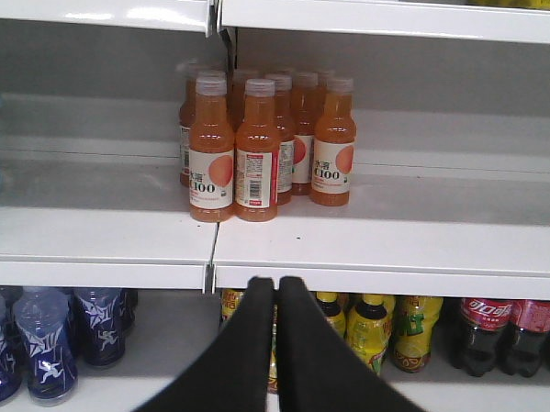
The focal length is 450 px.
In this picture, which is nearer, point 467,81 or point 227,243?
point 227,243

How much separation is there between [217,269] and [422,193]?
1.381 ft

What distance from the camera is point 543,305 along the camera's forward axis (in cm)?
75.1

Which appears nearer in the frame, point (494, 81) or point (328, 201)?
point (328, 201)

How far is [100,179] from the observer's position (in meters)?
0.773

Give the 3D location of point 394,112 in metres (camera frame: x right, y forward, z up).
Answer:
(0.218, 0.833, 0.172)

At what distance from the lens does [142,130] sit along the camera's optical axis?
83.1 centimetres

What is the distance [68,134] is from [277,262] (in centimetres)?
50.3

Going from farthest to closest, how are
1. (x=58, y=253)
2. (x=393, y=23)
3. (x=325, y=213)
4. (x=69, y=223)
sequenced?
(x=325, y=213), (x=69, y=223), (x=58, y=253), (x=393, y=23)

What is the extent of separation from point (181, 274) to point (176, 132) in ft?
1.193

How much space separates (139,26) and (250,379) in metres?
0.428

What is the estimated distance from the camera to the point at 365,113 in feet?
2.733

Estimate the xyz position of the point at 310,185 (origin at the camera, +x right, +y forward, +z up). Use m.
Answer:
(0.059, 0.756, 0.034)

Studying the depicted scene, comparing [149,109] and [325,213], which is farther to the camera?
[149,109]

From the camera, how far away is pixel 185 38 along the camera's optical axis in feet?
2.513

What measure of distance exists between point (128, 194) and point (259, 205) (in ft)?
0.730

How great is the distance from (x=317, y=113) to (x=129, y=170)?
351mm

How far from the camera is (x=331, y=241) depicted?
620 millimetres

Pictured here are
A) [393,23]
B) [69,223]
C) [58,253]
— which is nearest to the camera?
[393,23]

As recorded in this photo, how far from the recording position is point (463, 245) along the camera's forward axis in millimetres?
631

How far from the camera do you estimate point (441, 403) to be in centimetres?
75.6

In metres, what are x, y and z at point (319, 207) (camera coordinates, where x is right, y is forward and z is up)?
(0.070, 0.716, -0.003)

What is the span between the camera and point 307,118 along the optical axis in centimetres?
71.3
